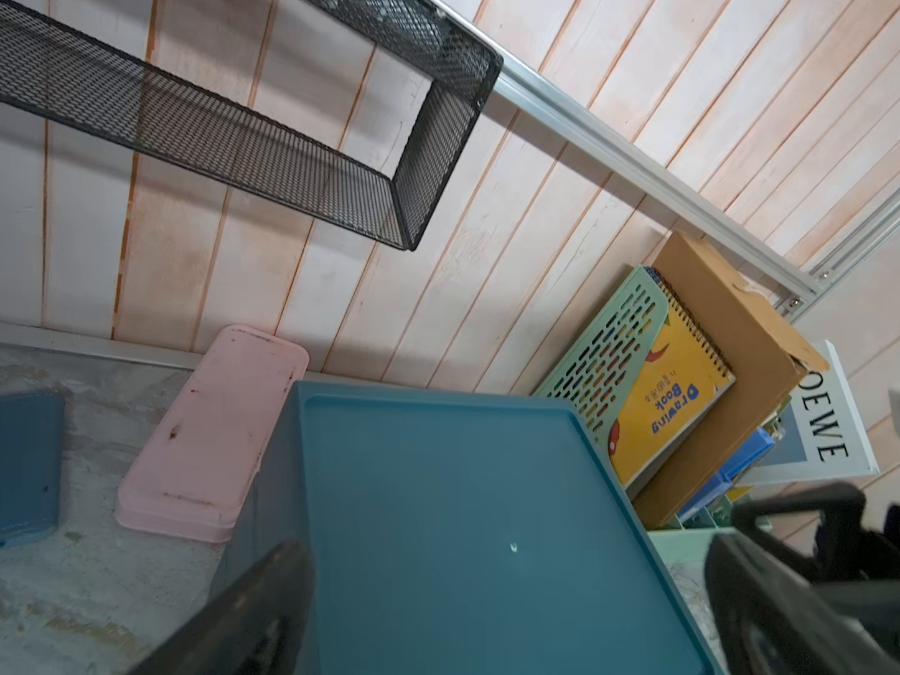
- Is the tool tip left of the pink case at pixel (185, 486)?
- no
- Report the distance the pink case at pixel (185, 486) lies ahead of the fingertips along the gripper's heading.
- 16.8 cm
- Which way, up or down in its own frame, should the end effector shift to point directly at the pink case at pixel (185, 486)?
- down
